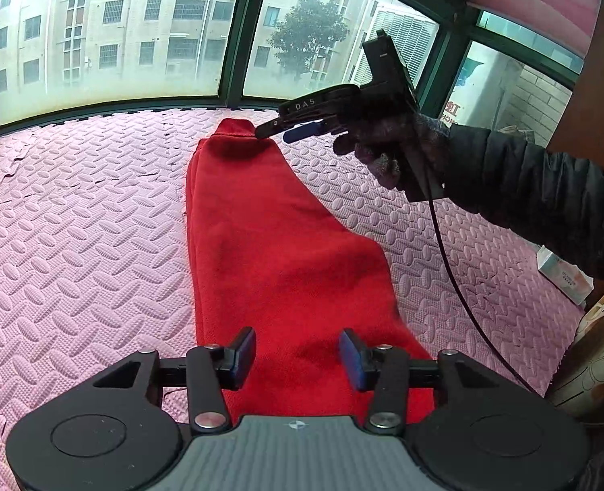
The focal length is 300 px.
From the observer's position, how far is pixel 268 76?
2.109ft

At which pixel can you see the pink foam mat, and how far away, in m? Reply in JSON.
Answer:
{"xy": [75, 228], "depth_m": 0.248}

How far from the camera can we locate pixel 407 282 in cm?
30.9

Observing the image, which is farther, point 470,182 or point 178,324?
point 470,182

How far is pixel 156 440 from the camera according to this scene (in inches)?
1.81

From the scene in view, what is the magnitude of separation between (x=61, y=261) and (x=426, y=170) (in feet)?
1.216

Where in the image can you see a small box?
[561, 276]

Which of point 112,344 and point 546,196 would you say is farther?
point 546,196

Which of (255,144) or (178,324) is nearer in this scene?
(178,324)

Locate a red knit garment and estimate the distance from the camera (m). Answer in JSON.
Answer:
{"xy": [272, 252], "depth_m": 0.253}

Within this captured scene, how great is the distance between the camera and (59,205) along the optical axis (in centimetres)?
26.7

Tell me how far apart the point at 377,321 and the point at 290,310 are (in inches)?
2.51

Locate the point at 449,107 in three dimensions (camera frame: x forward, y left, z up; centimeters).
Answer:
(101.9, -59.8, 57.0)

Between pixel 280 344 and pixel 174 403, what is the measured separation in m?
0.081

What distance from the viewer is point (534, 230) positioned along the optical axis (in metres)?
0.246

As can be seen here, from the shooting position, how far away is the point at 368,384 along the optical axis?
9.5 cm

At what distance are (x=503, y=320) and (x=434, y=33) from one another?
2.875 ft

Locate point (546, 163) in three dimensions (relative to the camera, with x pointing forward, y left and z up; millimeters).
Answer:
(222, -250, 89)

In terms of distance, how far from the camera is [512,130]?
2.015 feet

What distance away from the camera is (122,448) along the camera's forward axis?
0.041 metres
